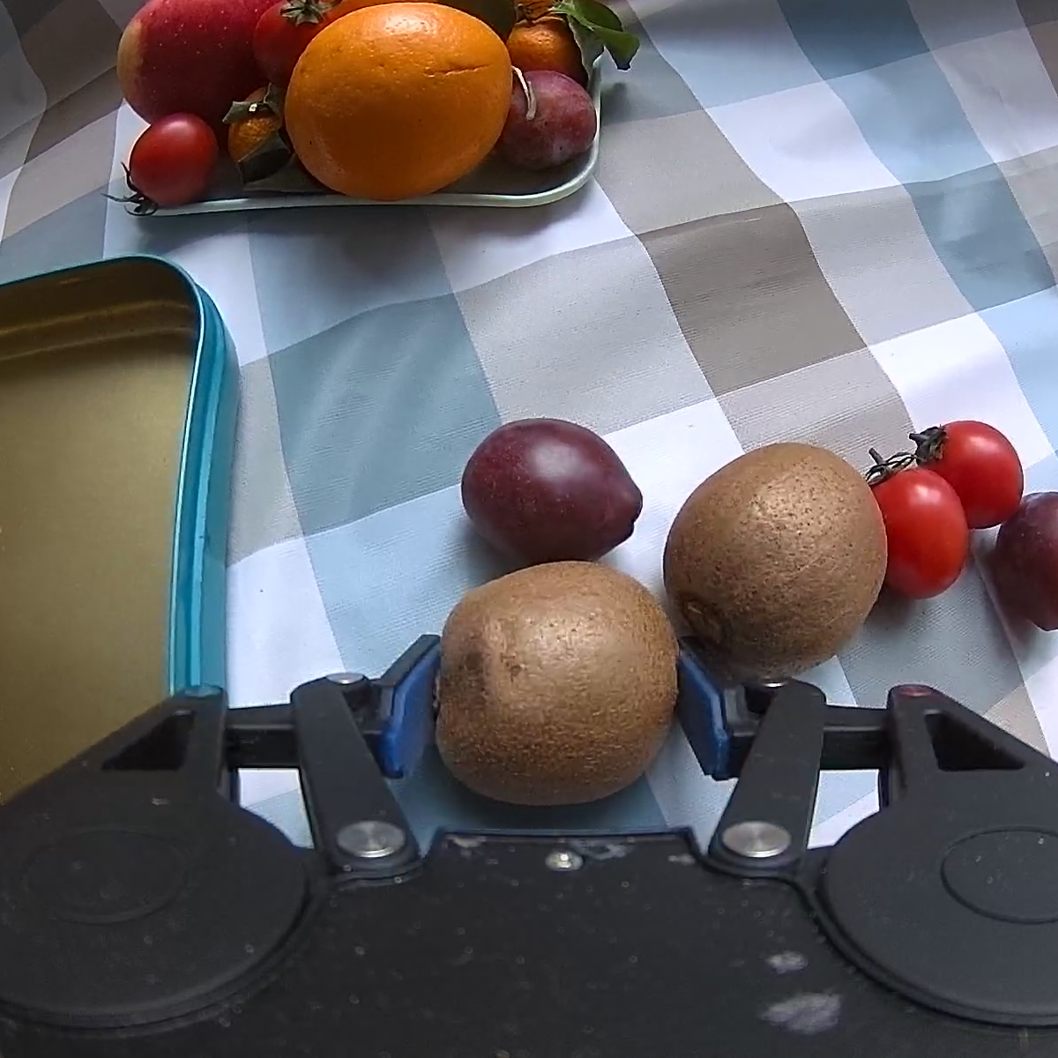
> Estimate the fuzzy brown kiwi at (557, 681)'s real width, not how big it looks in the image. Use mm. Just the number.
49
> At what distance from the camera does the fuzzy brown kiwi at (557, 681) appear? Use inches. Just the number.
4.7
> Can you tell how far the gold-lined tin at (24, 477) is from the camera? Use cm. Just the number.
16.7
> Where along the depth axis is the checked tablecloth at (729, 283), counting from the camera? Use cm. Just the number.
21.0
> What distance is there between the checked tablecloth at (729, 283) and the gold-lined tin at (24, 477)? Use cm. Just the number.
25.1
